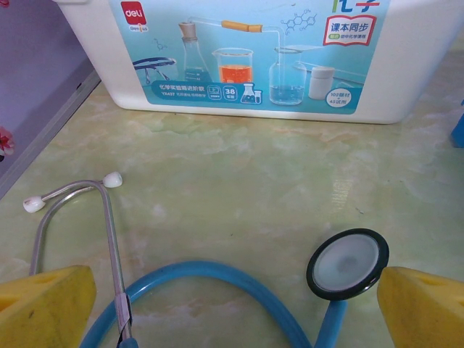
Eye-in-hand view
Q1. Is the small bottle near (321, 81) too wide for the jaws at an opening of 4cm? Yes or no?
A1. No

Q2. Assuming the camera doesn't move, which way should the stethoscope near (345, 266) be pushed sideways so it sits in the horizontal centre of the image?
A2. Left

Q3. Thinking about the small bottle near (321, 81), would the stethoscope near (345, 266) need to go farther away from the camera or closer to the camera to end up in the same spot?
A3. Farther

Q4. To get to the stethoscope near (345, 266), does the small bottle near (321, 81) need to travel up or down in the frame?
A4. Down

